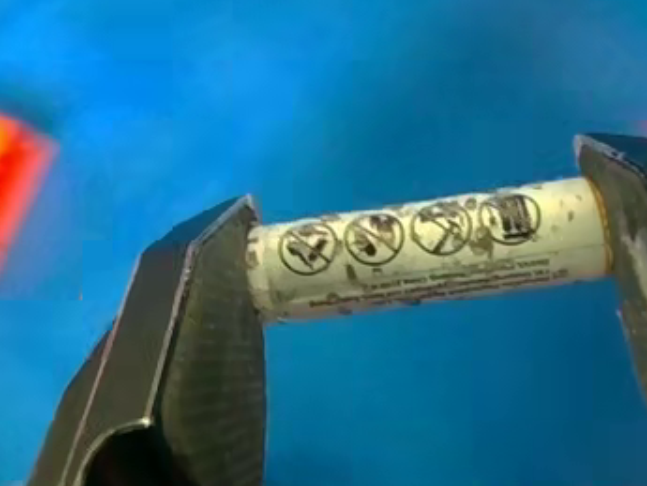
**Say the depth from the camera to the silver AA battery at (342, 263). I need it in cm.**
Seen from the camera, the silver AA battery at (342, 263) lies at a depth of 9.3 centimeters.

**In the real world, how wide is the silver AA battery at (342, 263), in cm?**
The span of the silver AA battery at (342, 263) from edge to edge is 1.3 centimeters.

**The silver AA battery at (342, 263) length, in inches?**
Lengthwise, the silver AA battery at (342, 263) comes in at around 1.8 inches.

